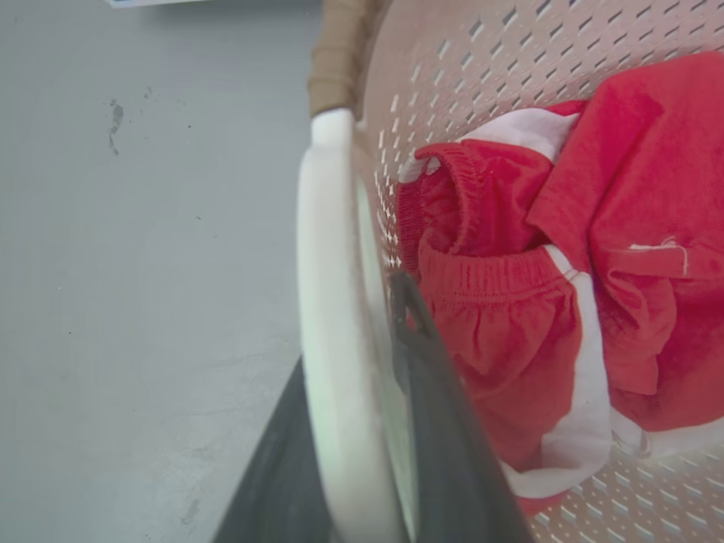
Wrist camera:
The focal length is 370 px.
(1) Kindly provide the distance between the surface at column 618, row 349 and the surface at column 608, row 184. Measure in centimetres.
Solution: 8.1
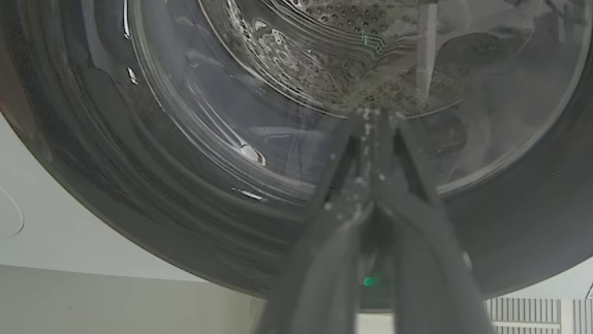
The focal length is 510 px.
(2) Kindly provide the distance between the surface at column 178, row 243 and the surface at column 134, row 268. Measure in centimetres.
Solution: 16.8
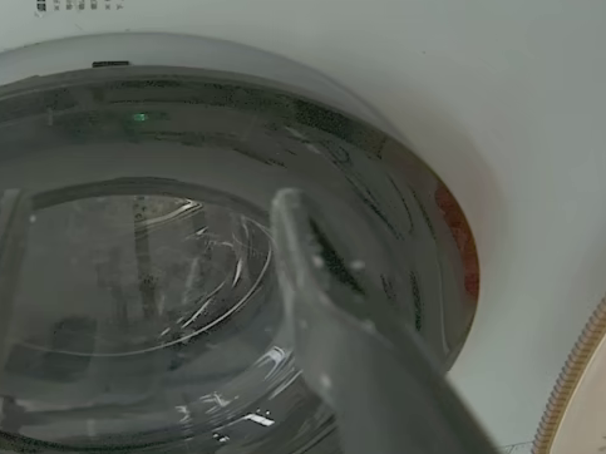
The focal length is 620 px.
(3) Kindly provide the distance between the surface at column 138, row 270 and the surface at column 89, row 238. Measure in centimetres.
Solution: 5.8
